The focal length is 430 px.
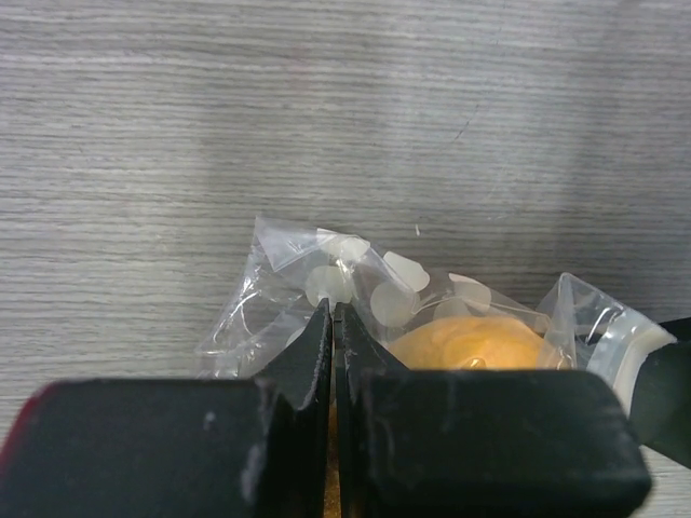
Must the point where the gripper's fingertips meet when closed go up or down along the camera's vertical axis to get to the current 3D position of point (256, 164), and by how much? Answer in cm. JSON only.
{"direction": "up", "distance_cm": 5.0}

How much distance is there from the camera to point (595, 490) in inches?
1.15

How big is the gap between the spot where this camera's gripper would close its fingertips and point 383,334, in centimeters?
2.2

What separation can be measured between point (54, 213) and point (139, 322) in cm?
4.6

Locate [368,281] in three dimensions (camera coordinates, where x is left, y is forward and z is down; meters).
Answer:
(-0.008, 0.153, 0.007)

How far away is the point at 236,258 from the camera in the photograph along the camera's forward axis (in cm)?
14.8

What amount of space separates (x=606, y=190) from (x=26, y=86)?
0.193 m

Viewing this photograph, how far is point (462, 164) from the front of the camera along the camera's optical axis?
5.64 inches

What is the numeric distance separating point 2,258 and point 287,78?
11.3 centimetres

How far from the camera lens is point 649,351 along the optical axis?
0.437 feet

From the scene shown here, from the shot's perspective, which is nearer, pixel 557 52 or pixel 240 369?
pixel 557 52

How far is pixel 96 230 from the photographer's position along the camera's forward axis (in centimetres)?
14.1

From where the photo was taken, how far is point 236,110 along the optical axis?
0.436ft

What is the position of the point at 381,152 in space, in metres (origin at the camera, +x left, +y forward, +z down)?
(-0.012, 0.140, -0.036)

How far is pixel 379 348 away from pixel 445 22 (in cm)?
10.1

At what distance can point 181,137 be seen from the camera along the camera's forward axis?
0.134m

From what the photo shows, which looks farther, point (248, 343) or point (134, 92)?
point (248, 343)

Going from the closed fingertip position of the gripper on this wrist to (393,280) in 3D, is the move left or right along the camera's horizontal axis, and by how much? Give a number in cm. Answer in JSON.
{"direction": "right", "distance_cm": 2.0}

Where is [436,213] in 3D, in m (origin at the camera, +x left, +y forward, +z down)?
(-0.031, 0.148, -0.017)

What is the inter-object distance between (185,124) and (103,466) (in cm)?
12.3

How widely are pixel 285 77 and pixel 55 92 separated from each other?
7.0 cm

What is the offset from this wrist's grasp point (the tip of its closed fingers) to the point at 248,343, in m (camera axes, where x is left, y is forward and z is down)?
(0.033, 0.010, 0.013)

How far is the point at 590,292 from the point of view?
0.157m

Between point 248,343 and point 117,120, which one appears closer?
point 117,120

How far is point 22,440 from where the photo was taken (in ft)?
0.101
